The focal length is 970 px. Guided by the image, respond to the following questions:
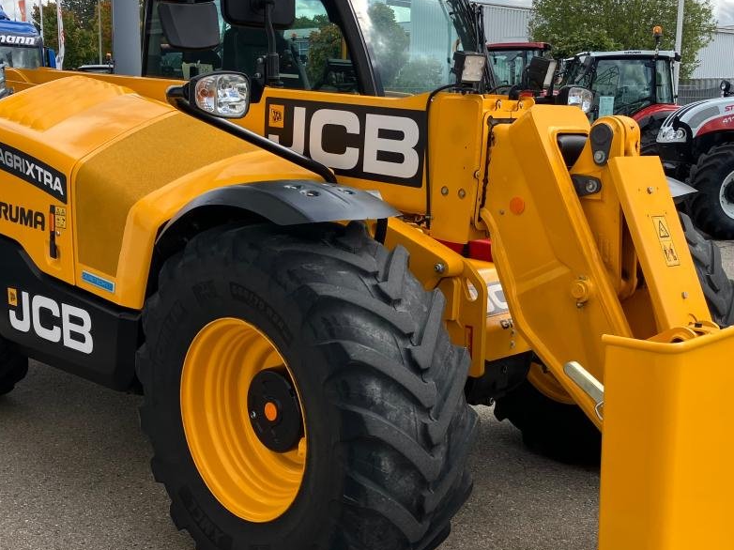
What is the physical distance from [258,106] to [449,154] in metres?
0.85

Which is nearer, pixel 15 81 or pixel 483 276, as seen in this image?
pixel 483 276

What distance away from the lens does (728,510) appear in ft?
8.70

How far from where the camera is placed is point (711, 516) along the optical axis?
2.58 m

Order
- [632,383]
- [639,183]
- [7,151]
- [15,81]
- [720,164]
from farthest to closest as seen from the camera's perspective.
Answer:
1. [720,164]
2. [15,81]
3. [7,151]
4. [639,183]
5. [632,383]

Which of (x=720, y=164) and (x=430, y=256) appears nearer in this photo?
(x=430, y=256)

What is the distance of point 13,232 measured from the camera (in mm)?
4120

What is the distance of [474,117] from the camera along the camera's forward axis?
3265 millimetres

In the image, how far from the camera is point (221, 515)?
312 centimetres

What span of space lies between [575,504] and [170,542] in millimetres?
1611

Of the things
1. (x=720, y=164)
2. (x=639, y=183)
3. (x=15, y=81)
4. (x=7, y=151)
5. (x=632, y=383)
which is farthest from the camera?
(x=720, y=164)

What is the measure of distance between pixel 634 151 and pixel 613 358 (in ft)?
3.40

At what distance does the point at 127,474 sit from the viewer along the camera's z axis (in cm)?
409

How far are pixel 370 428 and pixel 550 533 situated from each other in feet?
4.37

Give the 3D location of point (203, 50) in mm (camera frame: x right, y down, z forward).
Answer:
(-621, -851, 3674)

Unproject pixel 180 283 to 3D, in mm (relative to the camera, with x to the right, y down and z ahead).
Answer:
(-607, 29, 3147)

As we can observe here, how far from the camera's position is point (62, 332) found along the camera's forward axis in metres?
3.84

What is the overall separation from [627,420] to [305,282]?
97 centimetres

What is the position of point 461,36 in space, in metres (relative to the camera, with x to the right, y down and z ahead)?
(0.40, -1.00, 4.09)

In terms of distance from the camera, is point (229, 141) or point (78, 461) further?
point (78, 461)

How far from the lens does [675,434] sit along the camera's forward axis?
7.91 feet

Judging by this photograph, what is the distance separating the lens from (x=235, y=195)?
303 cm

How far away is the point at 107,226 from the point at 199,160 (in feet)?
1.42
